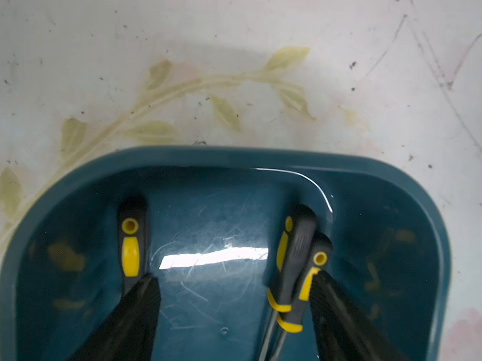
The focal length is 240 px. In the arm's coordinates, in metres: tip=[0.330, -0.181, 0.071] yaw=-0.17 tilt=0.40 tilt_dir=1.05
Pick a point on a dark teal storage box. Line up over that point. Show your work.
Dark teal storage box: pixel (219, 194)
Spot straight below the gripper: (223, 229)
Error right in the picture: about -0.002 m
Error up in the picture: about 0.021 m
Picture right, in the arm's axes = (cos(yaw), sin(yaw)) = (cos(-0.17), sin(-0.17)) = (0.986, -0.169)
Picture up, in the arm's axes = (-sin(yaw), cos(yaw)) = (0.169, 0.986)
Move = error right * picture right + error up * picture up = -0.002 * (0.986, -0.169) + 0.021 * (0.169, 0.986) = (0.002, 0.021) m
Target = tip + move = (0.330, -0.181) + (0.002, 0.021) = (0.332, -0.160) m
Length of the move = sqrt(0.002^2 + 0.021^2) = 0.021 m
Lined up before moving (within 0.02 m)? 0.021 >= 0.02, so no
